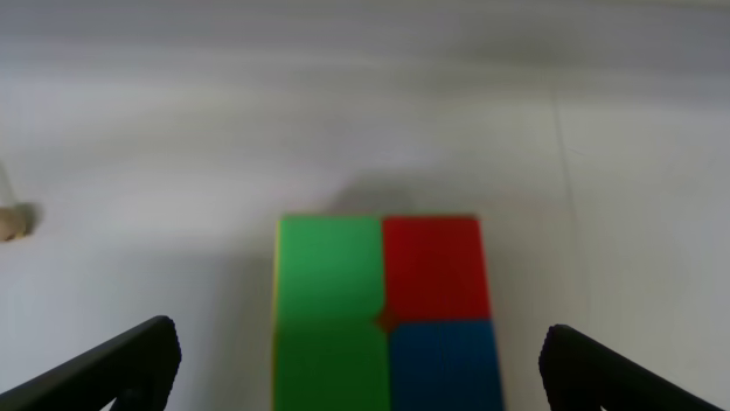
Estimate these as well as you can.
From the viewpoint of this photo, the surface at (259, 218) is 0.145 meters away.
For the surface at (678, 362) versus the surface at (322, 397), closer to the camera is the surface at (322, 397).
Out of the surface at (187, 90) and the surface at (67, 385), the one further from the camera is the surface at (187, 90).
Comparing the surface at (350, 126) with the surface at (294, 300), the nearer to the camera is the surface at (294, 300).
